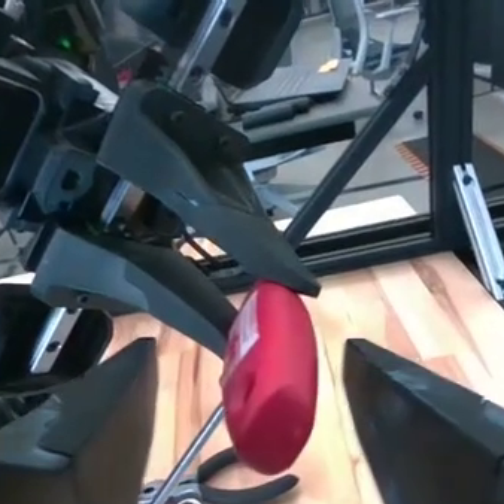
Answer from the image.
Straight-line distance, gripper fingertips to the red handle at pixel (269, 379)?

1.3 centimetres

